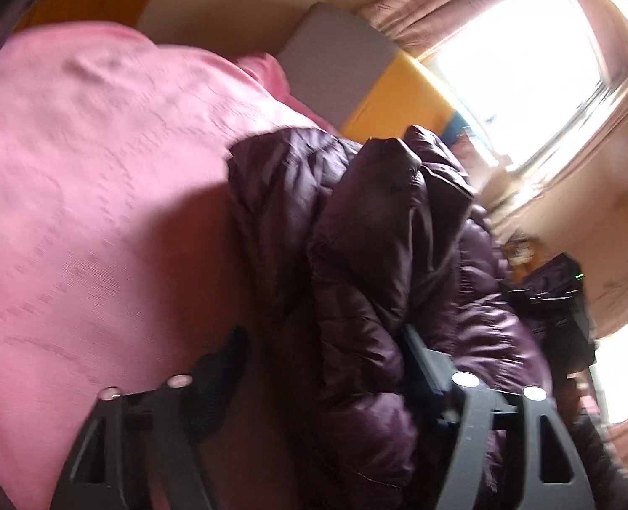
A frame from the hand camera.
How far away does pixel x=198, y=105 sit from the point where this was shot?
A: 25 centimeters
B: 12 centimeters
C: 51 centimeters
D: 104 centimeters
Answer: A
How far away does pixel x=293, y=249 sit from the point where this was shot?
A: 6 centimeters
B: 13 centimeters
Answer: B
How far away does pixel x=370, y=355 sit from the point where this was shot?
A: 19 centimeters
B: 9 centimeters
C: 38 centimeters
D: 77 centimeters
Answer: B
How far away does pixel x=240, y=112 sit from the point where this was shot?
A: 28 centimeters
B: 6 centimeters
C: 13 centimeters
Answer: A
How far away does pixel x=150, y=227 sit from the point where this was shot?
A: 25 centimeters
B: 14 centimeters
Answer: B
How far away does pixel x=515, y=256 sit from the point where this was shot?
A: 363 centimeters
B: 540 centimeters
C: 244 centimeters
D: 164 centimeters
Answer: D
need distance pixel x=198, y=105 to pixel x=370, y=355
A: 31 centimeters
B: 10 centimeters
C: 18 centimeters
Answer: A
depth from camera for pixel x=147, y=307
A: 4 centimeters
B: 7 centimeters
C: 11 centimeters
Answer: C
